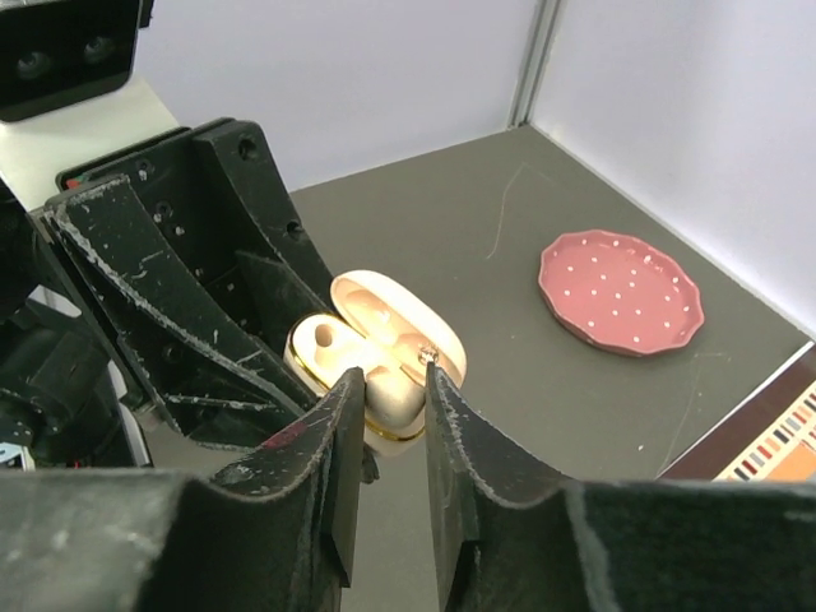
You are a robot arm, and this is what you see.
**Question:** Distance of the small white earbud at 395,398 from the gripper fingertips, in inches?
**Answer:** I estimate 0.3 inches.

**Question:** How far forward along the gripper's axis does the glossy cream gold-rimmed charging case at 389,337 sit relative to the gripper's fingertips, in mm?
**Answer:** 18 millimetres.

